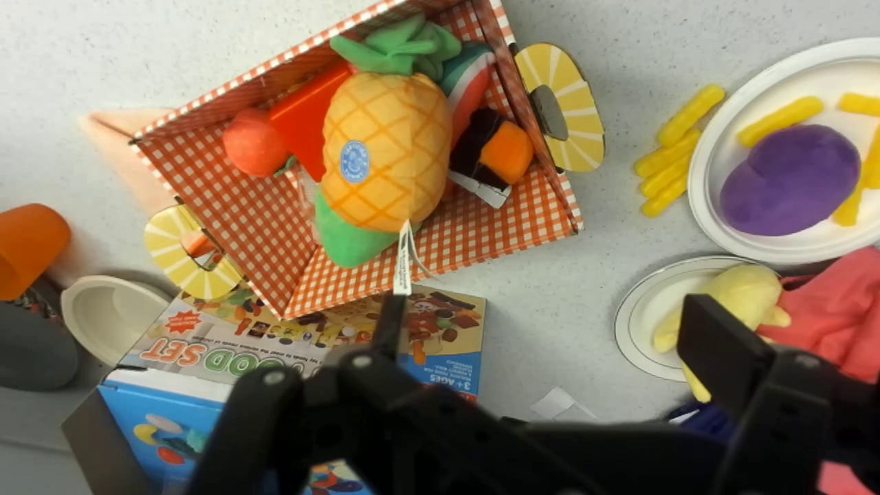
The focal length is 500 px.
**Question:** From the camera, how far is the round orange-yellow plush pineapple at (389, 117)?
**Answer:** 28.3 centimetres

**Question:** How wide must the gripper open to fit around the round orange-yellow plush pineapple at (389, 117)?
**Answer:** 7.5 centimetres

